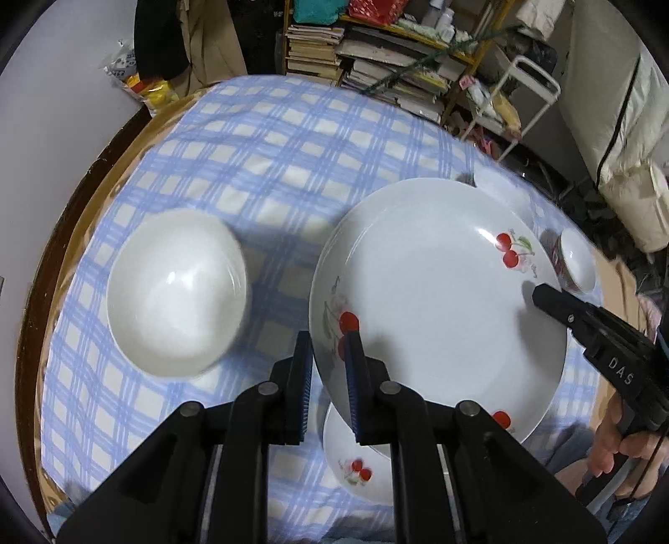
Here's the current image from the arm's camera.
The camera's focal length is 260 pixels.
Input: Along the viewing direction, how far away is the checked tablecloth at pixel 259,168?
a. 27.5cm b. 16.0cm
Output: a
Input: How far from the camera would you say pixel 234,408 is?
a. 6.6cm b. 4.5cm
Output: a
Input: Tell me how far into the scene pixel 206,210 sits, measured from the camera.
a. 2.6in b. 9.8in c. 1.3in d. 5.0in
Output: b
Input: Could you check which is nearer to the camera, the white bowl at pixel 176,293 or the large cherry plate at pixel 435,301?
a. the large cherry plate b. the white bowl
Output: a
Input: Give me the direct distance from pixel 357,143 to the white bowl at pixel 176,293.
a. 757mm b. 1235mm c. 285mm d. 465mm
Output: c
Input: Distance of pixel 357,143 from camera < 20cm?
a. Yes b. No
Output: b
